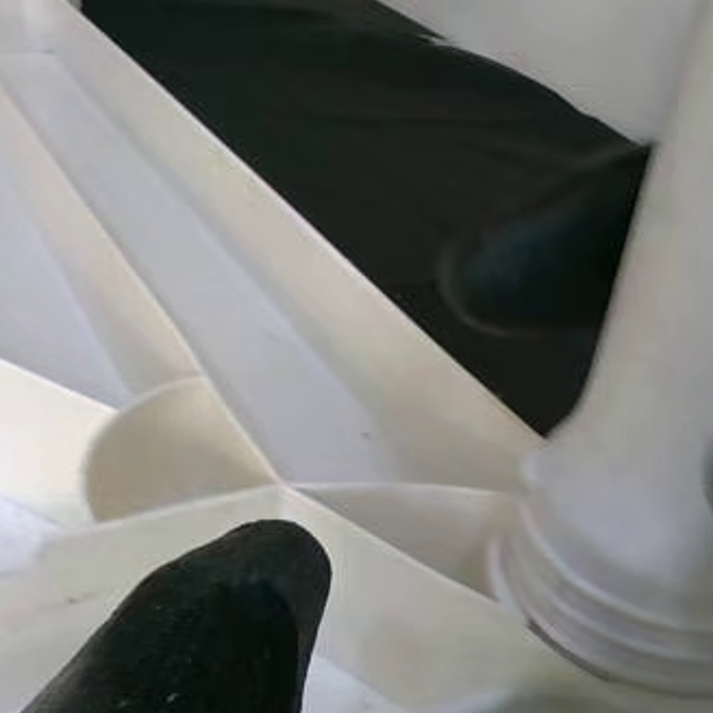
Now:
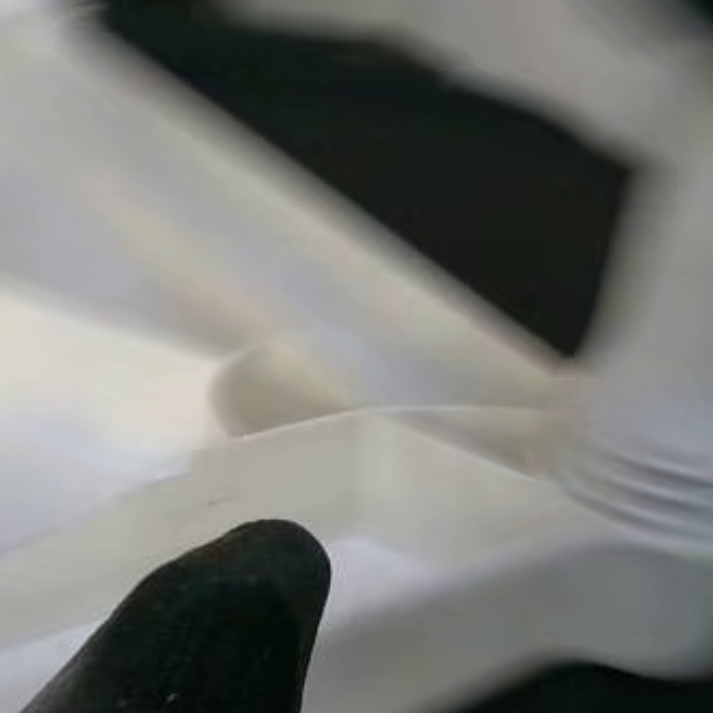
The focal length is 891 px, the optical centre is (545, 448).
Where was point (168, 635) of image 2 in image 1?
on the gripper
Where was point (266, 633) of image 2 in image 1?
on the gripper
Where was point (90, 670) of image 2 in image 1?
on the gripper
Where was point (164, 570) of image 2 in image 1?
on the gripper
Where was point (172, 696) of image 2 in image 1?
on the gripper
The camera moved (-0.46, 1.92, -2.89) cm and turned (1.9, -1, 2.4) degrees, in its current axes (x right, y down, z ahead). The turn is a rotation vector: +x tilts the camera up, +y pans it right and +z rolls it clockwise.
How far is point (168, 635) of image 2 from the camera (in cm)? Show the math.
In image 1: it moves with the camera, so can't triangulate
Depth by eye ≈ 7.1 cm
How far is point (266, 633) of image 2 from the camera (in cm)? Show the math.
In image 1: it moves with the camera, so can't triangulate
Depth by eye ≈ 8.0 cm
